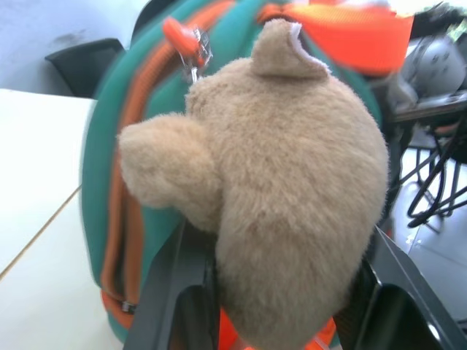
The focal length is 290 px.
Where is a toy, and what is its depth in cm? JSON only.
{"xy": [284, 211], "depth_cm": 5.8}
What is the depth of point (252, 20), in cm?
12.1
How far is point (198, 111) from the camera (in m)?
0.076
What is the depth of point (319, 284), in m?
0.060
